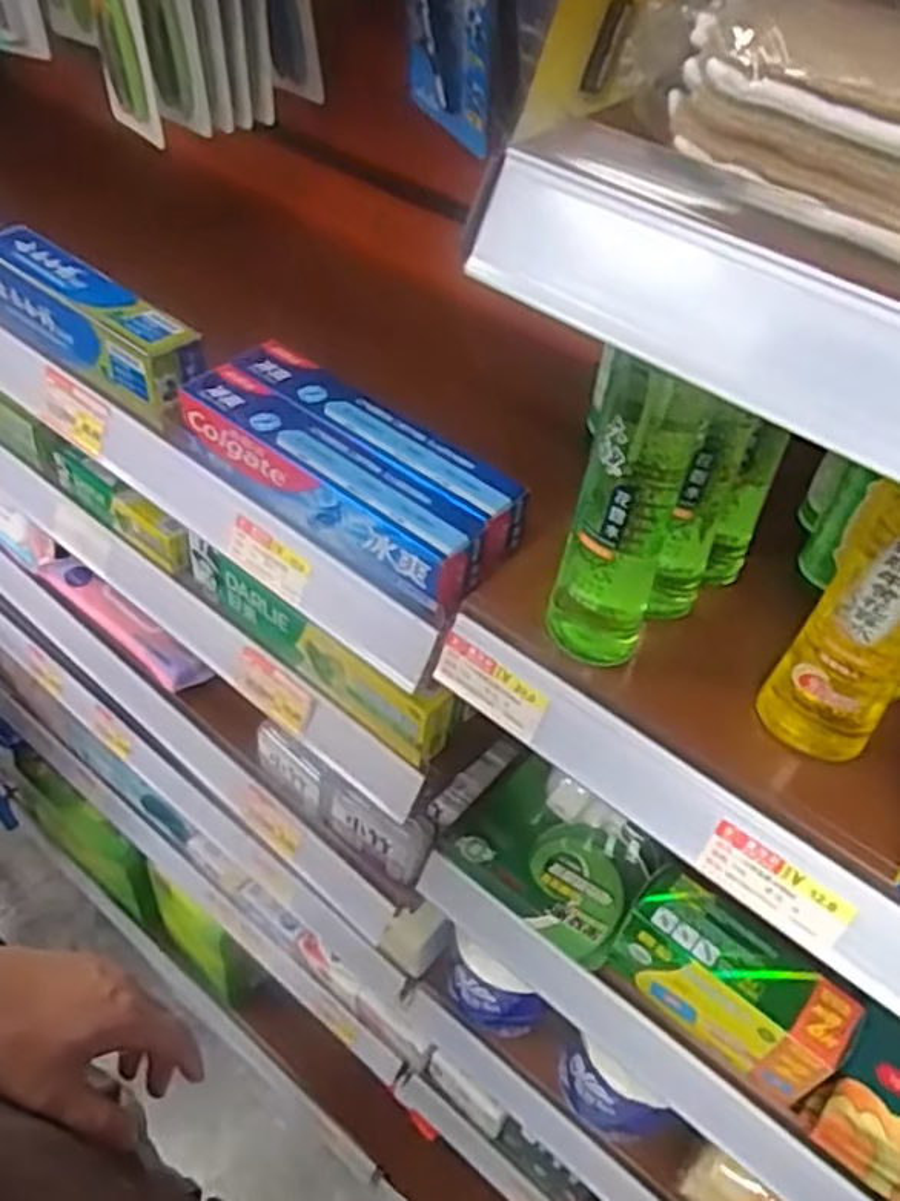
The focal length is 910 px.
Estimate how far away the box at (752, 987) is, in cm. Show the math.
Edges: (628, 911), (837, 1069)
Real size ~ 15.9 cm
Size in the image = sqrt((837 - 628)**2 + (1069 - 911)**2) = 262 px
Depth = focal length * real size / size in the image = 910 * 15.9 / 262 = 55.2 cm
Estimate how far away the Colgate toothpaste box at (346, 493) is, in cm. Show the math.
Edges: (183, 385), (471, 590)
Real size ~ 20.4 cm
Size in the image = sqrt((471 - 183)**2 + (590 - 385)**2) = 354 px
Depth = focal length * real size / size in the image = 910 * 20.4 / 354 = 52.4 cm
